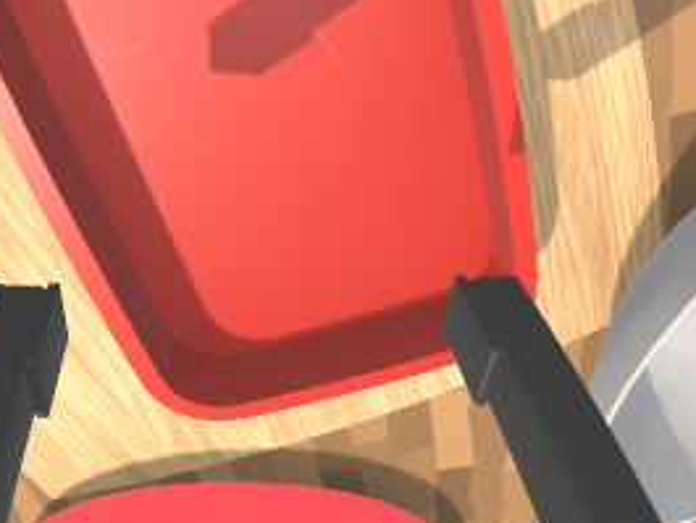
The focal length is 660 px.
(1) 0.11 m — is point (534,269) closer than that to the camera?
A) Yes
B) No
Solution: B
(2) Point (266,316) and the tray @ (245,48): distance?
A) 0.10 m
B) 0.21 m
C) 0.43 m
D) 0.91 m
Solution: A
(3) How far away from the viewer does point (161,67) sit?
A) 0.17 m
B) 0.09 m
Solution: A
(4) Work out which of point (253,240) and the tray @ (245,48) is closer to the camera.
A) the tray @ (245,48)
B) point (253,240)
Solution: A
